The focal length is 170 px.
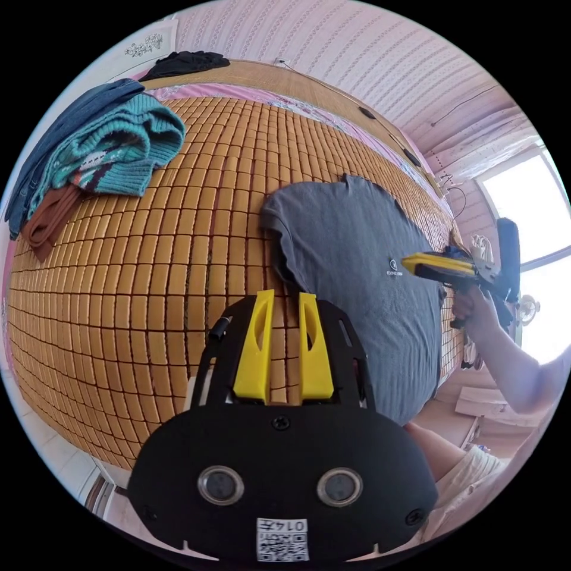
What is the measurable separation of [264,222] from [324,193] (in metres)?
0.149

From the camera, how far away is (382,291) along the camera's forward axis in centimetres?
29.9

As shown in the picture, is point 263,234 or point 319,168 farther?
point 319,168

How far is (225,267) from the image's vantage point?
199 mm

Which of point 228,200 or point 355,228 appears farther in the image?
point 355,228

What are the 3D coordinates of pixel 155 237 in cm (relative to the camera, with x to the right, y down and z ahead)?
(-17.3, -7.1, 17.0)

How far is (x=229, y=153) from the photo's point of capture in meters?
0.227

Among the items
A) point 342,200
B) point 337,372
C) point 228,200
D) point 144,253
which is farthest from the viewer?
point 342,200

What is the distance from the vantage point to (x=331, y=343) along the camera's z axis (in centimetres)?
8.1

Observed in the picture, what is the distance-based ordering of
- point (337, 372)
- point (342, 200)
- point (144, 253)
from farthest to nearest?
point (342, 200), point (144, 253), point (337, 372)

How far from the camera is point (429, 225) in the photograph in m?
0.508

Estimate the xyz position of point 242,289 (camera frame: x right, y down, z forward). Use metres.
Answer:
(-0.057, -0.002, 0.202)

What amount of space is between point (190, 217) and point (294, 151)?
26.8cm

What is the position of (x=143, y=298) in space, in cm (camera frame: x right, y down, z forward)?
(-17.2, 0.8, 15.4)

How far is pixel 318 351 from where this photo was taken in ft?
0.252

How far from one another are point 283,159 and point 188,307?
12.15 inches

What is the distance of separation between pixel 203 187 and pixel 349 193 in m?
0.287

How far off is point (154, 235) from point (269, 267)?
163mm

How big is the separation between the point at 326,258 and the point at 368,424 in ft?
0.786

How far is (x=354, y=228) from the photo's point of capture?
299 mm

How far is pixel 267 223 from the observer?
22.1cm

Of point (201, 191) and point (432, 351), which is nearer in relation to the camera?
point (201, 191)

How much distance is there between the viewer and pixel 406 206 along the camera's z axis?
0.435 m
